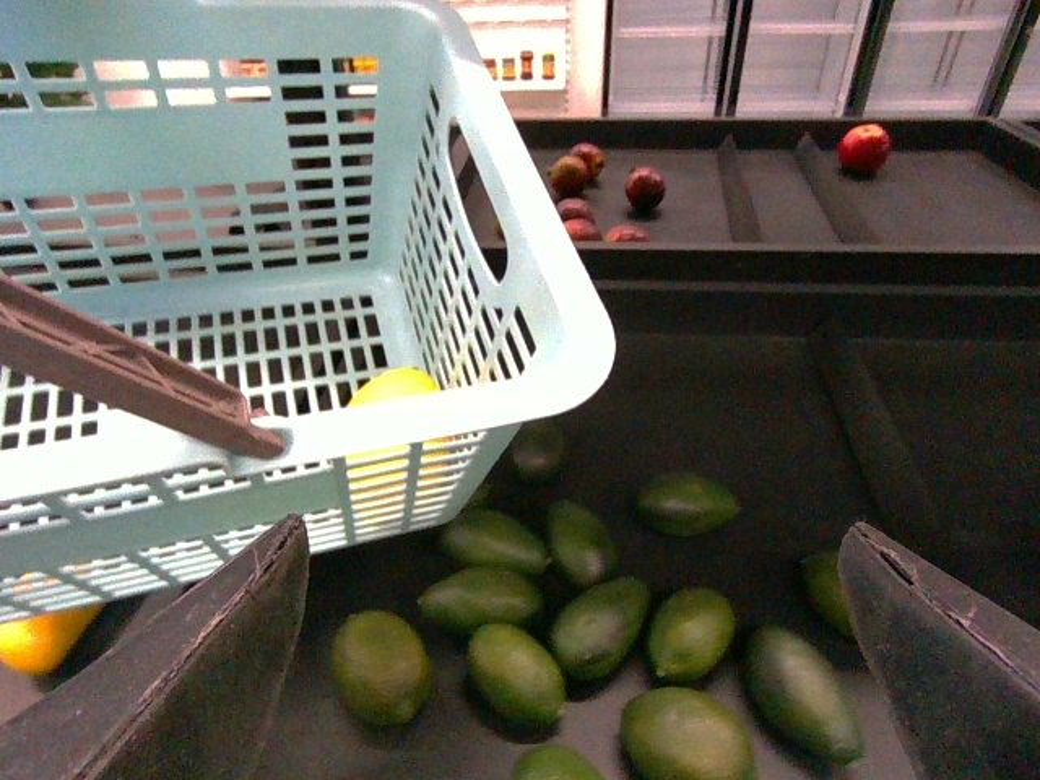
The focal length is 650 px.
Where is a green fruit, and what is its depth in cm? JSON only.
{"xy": [515, 670], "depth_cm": 40.1}
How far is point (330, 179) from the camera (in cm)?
41.3
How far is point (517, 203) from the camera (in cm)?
27.9
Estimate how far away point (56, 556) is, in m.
0.239
